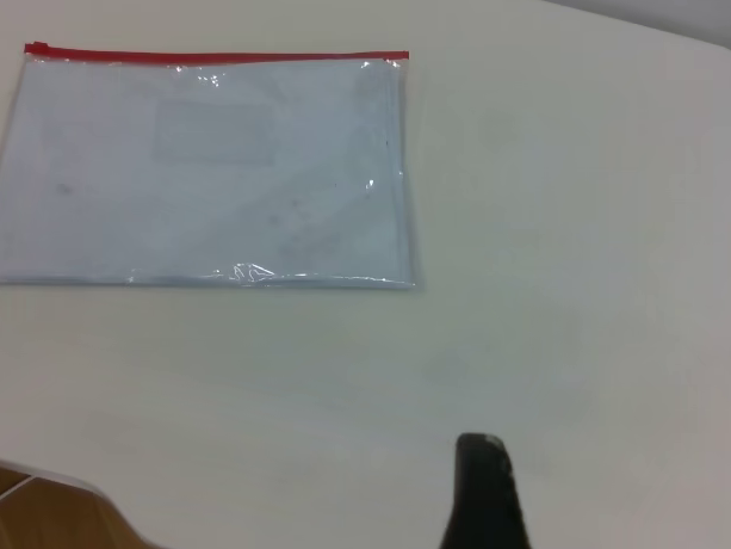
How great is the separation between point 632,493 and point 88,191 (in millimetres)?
440

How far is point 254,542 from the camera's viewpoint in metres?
0.436

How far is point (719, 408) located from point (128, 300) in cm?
42.2

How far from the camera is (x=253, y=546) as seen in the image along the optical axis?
0.435 m

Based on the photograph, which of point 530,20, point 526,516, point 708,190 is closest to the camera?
point 526,516

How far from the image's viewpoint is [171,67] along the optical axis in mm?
621

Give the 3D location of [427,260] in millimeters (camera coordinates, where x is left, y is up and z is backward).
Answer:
(-47, 10, -551)

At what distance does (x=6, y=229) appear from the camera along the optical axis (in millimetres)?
526

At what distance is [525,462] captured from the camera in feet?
1.574

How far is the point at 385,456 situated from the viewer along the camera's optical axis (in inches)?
18.56

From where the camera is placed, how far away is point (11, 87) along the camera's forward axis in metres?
0.591

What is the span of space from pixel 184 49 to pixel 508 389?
39.7 centimetres

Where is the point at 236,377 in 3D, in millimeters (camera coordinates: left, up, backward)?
(87, -70, -487)

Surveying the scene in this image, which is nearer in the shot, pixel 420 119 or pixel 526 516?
pixel 526 516

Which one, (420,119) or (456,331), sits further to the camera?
(420,119)

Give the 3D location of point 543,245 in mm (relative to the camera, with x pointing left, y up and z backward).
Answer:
(-139, 23, -570)

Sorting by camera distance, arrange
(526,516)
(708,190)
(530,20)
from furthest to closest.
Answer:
(530,20) > (708,190) > (526,516)

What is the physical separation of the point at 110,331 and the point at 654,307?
1.298ft

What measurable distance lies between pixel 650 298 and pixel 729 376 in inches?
3.03

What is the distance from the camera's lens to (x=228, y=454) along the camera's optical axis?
46.1 centimetres

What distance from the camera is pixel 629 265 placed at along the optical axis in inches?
22.41

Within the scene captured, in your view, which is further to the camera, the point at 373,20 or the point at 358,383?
the point at 373,20

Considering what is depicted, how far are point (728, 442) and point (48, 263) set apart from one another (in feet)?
1.605
